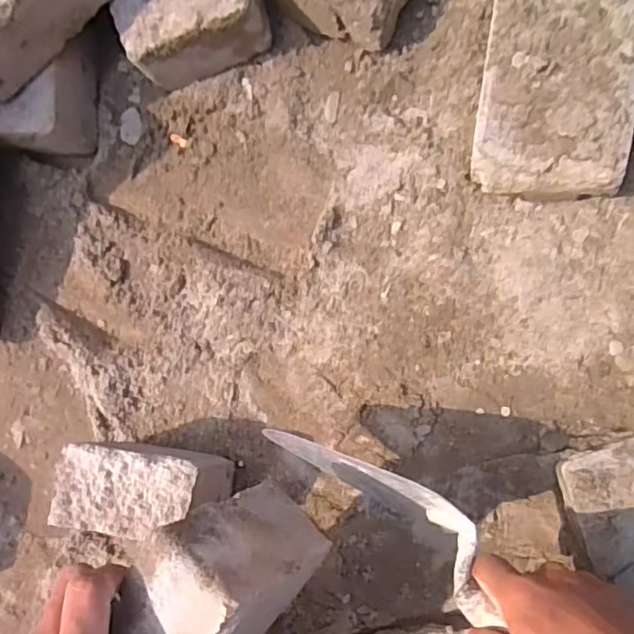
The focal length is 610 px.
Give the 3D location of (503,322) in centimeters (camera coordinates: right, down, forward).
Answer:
(15.0, 0.9, 48.8)

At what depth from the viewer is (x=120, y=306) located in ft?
1.84

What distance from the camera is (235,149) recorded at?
565 mm

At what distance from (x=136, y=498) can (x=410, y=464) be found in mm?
216

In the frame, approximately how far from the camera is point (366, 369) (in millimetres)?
506

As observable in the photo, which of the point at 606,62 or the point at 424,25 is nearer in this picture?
the point at 606,62

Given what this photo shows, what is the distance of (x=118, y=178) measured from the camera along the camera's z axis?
59.2cm

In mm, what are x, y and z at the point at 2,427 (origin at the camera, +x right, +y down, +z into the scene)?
(-287, 107, 563)

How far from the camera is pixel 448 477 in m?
0.47

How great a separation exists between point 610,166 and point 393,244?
6.62 inches

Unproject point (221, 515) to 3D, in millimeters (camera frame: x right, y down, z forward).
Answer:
(-53, 112, 323)

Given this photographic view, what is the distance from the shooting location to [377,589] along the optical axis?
0.47 metres

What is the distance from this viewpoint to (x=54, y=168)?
0.59 meters

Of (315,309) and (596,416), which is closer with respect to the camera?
(596,416)

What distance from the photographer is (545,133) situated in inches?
17.47

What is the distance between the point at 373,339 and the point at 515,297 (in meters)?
0.12

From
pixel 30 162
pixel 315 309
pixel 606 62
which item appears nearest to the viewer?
pixel 606 62

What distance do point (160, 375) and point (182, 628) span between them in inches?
11.26

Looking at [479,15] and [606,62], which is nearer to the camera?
[606,62]

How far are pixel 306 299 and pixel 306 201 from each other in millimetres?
81

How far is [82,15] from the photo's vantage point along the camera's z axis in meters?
0.52

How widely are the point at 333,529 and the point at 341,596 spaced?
57mm

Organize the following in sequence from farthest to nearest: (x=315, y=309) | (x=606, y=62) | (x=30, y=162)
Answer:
1. (x=30, y=162)
2. (x=315, y=309)
3. (x=606, y=62)
